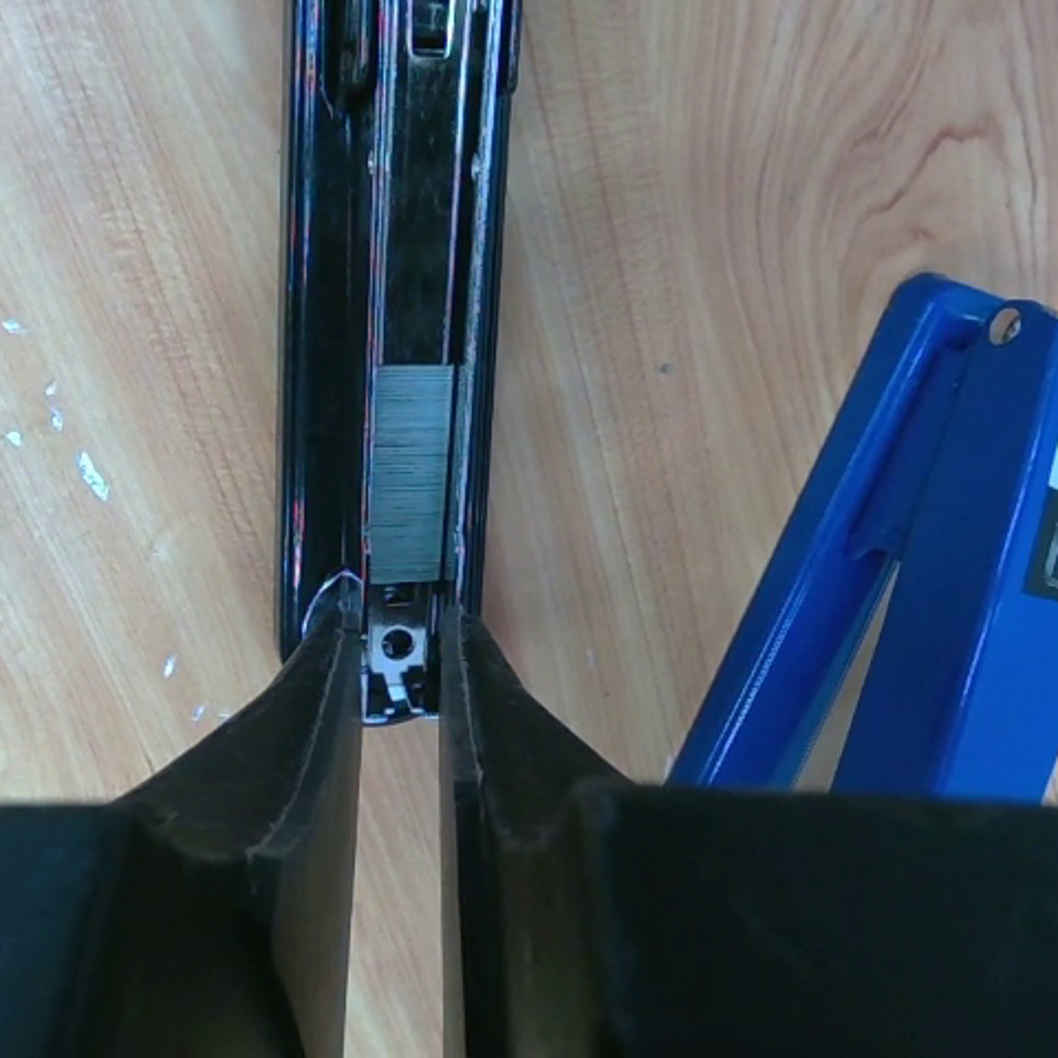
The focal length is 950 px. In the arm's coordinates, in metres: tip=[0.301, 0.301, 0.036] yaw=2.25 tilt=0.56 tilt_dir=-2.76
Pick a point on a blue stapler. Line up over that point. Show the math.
Blue stapler: pixel (964, 508)
Spot straight below the gripper: (338, 580)
Gap right in the image: about 0.097 m
Gap up in the image: about 0.018 m
Image right, in the arm's axes = (cos(yaw), sin(yaw)) = (cos(2.25), sin(2.25)) = (-0.628, 0.778)
Image up, in the arm's axes = (-sin(yaw), cos(yaw)) = (-0.778, -0.628)
Move = gap right * image right + gap up * image up = 0.097 * (-0.628, 0.778) + 0.018 * (-0.778, -0.628) = (-0.075, 0.064) m
New position = tip + move = (0.301, 0.301) + (-0.075, 0.064) = (0.226, 0.365) m
Distance to move = sqrt((-0.075)^2 + 0.064^2) = 0.099 m
Lined up before the move (within 0.02 m)? 0.099 >= 0.02, so no
